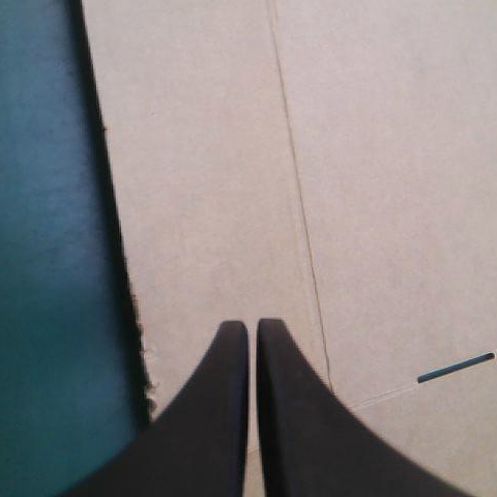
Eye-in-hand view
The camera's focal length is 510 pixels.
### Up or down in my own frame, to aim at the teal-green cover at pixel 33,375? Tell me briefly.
Shift down, then it points at the teal-green cover at pixel 33,375.

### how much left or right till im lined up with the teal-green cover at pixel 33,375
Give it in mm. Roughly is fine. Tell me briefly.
Maybe 91 mm left.

